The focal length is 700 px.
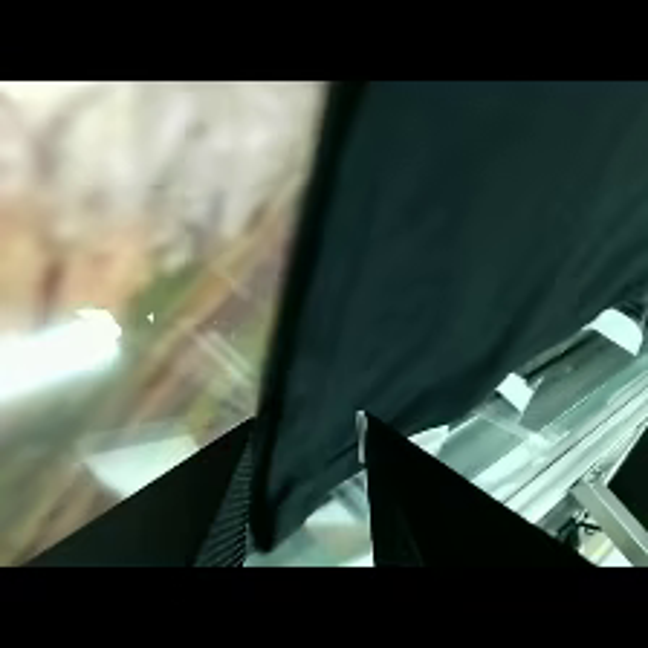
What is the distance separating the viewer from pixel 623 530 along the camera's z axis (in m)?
0.541

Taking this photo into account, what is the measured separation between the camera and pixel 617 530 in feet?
1.790
